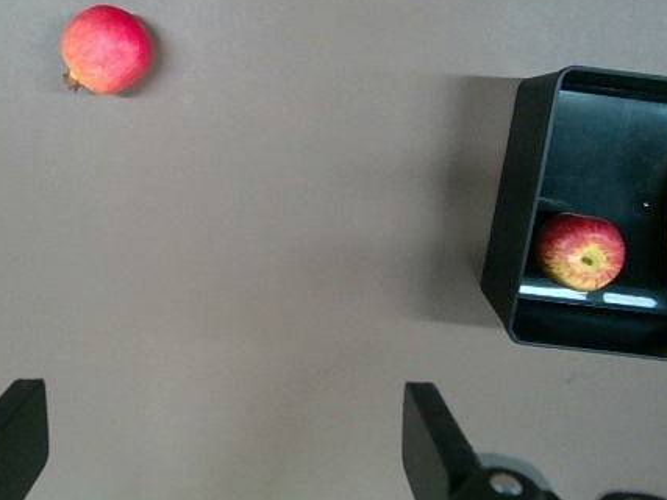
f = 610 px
1. If the arm picks up objects in order from the right of the image to the left, which does it grab first, the round red fruit at column 108, row 50 or the apple?
The apple
2. Passing an item from the spot of the apple to the spot of the round red fruit at column 108, row 50, which image direction does it move: right or left?
Left
3. Mirror this picture across its horizontal midline: is the box at column 506, row 241 now left or right of centre?
Right
